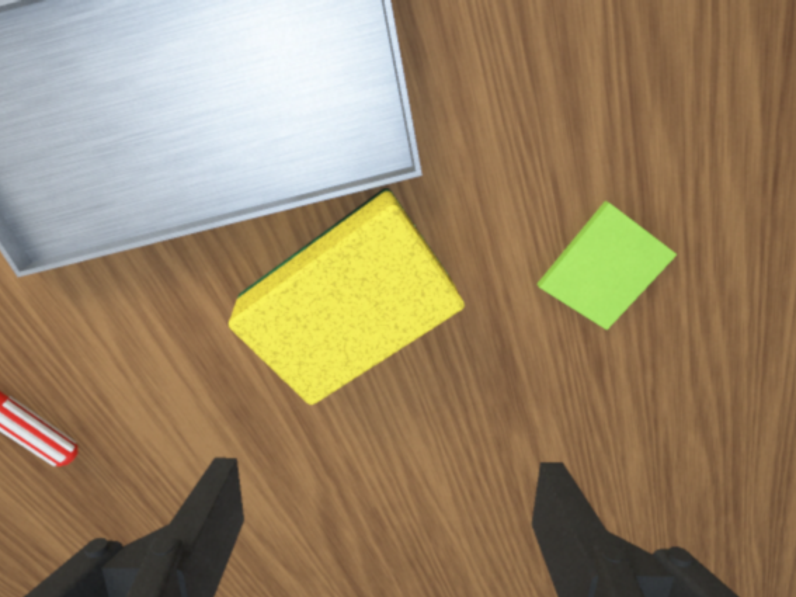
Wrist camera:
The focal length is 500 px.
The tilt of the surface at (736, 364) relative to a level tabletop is 0 degrees.
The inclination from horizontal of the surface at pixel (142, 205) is 0 degrees.
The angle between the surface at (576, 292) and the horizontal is 0 degrees.
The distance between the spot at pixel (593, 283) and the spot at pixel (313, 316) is 16.1 cm.
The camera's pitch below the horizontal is 63 degrees.
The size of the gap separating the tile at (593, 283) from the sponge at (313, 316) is 5.1 cm.
